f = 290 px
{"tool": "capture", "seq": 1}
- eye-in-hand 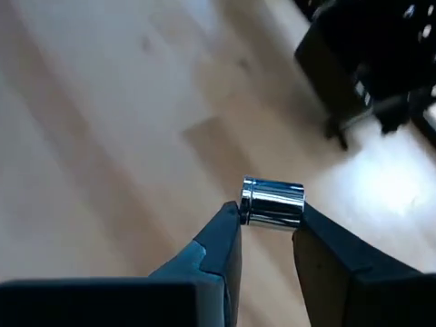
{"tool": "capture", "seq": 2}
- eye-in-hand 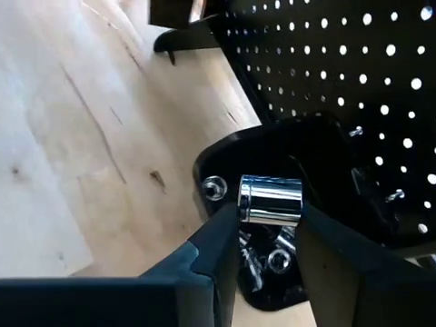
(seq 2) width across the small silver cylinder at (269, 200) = 22 mm
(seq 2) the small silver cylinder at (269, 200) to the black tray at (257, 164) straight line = 106 mm
